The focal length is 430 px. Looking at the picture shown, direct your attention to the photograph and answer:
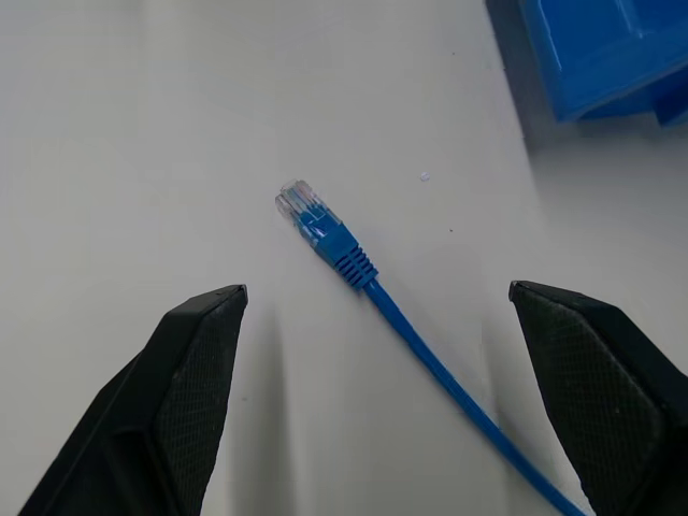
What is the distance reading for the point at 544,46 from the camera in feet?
0.433

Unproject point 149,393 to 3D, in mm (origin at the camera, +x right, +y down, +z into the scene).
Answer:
(-27, 20, 61)

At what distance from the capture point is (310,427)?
127mm

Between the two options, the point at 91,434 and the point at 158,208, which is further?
the point at 158,208

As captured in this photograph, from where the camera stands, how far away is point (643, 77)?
0.372 ft

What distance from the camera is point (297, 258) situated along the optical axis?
14.0 centimetres

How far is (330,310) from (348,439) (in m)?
0.039

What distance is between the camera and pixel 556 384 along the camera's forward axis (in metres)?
0.082

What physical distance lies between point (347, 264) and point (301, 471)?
63 mm

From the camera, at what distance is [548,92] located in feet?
0.438

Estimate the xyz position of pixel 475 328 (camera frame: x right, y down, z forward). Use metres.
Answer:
(0.043, 0.022, 0.134)

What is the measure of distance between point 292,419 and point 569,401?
0.079 meters

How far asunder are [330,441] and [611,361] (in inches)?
3.36

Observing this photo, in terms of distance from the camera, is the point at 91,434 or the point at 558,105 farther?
the point at 558,105

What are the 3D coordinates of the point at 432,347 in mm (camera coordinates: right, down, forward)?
(30, 28, 132)

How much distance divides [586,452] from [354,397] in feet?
0.228

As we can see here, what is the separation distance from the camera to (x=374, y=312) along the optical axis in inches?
5.33

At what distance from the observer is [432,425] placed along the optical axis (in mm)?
127

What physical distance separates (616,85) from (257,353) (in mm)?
130

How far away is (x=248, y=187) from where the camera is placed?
0.147 metres

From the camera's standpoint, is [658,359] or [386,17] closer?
[658,359]
